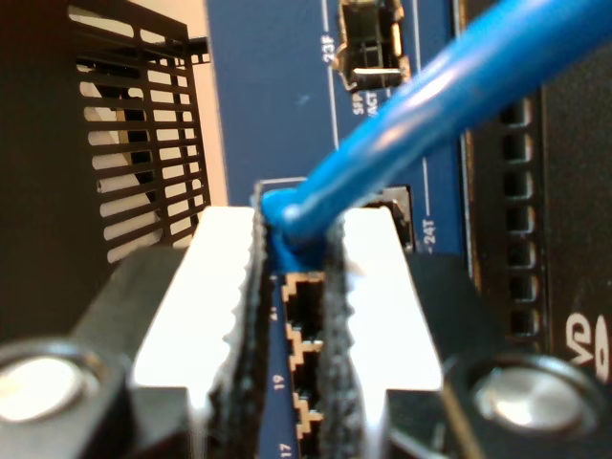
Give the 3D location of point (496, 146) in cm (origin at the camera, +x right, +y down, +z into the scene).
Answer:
(3.2, -1.4, 10.2)

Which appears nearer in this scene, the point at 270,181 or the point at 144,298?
the point at 144,298

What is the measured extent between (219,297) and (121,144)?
37.6 cm

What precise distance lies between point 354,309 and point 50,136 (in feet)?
1.04

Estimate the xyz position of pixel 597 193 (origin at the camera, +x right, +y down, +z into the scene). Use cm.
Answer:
(4.8, -0.6, 9.9)

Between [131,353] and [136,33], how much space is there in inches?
17.88

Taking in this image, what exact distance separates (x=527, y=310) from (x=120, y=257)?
0.36 metres

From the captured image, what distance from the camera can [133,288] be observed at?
3.31 inches

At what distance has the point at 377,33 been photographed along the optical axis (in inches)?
4.38

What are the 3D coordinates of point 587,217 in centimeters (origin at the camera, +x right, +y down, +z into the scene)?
(4.7, -0.2, 10.0)

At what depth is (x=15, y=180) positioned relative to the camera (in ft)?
1.04

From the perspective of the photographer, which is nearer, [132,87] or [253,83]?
[253,83]

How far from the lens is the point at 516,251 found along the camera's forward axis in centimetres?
10.5

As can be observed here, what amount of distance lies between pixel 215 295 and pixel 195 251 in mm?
14

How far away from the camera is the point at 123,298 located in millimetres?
82

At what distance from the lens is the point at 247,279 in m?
0.09

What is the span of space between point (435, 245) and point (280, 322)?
0.04 metres

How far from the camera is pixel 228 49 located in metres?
0.12

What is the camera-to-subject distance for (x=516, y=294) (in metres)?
0.11

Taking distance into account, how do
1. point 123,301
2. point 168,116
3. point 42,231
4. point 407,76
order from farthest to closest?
point 168,116 > point 42,231 > point 407,76 > point 123,301

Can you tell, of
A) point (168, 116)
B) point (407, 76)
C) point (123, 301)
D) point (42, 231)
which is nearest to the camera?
point (123, 301)

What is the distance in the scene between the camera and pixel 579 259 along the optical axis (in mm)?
102

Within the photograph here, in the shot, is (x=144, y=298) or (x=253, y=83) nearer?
(x=144, y=298)
